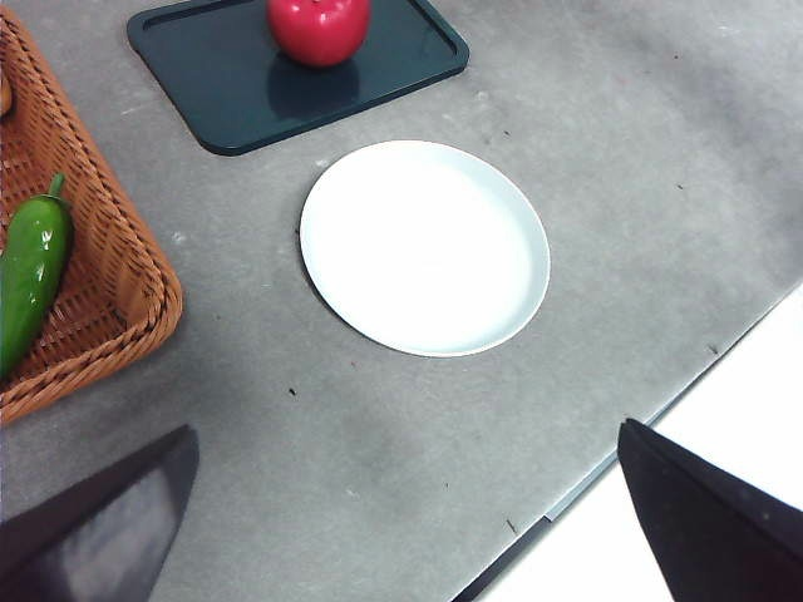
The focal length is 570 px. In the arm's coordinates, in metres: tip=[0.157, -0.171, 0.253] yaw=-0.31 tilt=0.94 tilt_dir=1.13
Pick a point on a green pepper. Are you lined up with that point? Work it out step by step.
Green pepper: pixel (31, 269)
Where the gripper would land if it went straight down: (340, 578)
Error right in the picture ≈ -0.189 m
Error up in the picture ≈ 0.151 m
Picture right, in the arm's axes = (cos(yaw), sin(yaw)) = (cos(-0.31), sin(-0.31)) = (0.952, -0.305)
Picture up, in the arm's axes = (-sin(yaw), cos(yaw)) = (0.305, 0.952)
Move = error right * picture right + error up * picture up = -0.189 * (0.952, -0.305) + 0.151 * (0.305, 0.952) = (-0.134, 0.201) m
New position = tip + move = (0.157, -0.171) + (-0.134, 0.201) = (0.023, 0.030) m
Length of the move = sqrt((-0.134)^2 + 0.201^2) = 0.242 m
Lined up (within 0.02 m)? 0.242 >= 0.02, so no
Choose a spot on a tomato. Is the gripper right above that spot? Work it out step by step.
Tomato: pixel (320, 28)
Where the gripper would land if it went straight down: (340, 578)
Error right in the picture ≈ -0.046 m
Error up in the picture ≈ 0.383 m
Picture right, in the arm's axes = (cos(yaw), sin(yaw)) = (cos(-0.31), sin(-0.31)) = (0.952, -0.305)
Picture up, in the arm's axes = (-sin(yaw), cos(yaw)) = (0.305, 0.952)
Move = error right * picture right + error up * picture up = -0.046 * (0.952, -0.305) + 0.383 * (0.305, 0.952) = (0.073, 0.379) m
New position = tip + move = (0.157, -0.171) + (0.073, 0.379) = (0.230, 0.208) m
Length of the move = sqrt(0.073^2 + 0.379^2) = 0.386 m
Lined up (within 0.02 m)? 0.386 >= 0.02, so no
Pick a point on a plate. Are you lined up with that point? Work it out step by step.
Plate: pixel (425, 246)
Where the gripper would land if it went straight down: (340, 578)
Error right in the picture ≈ 0.048 m
Error up in the picture ≈ 0.225 m
Picture right, in the arm's axes = (cos(yaw), sin(yaw)) = (cos(-0.31), sin(-0.31)) = (0.952, -0.305)
Picture up, in the arm's axes = (-sin(yaw), cos(yaw)) = (0.305, 0.952)
Move = error right * picture right + error up * picture up = 0.048 * (0.952, -0.305) + 0.225 * (0.305, 0.952) = (0.114, 0.200) m
New position = tip + move = (0.157, -0.171) + (0.114, 0.200) = (0.271, 0.029) m
Length of the move = sqrt(0.114^2 + 0.200^2) = 0.230 m
Lined up (within 0.02 m)? 0.230 >= 0.02, so no
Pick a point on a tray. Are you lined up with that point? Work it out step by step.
Tray: pixel (227, 88)
Where the gripper would land if it went straight down: (340, 578)
Error right in the picture ≈ -0.115 m
Error up in the picture ≈ 0.354 m
Picture right, in the arm's axes = (cos(yaw), sin(yaw)) = (cos(-0.31), sin(-0.31)) = (0.952, -0.305)
Picture up, in the arm's axes = (-sin(yaw), cos(yaw)) = (0.305, 0.952)
Move = error right * picture right + error up * picture up = -0.115 * (0.952, -0.305) + 0.354 * (0.305, 0.952) = (-0.002, 0.372) m
New position = tip + move = (0.157, -0.171) + (-0.002, 0.372) = (0.155, 0.201) m
Length of the move = sqrt((-0.002)^2 + 0.372^2) = 0.372 m
Lined up (within 0.02 m)? 0.372 >= 0.02, so no
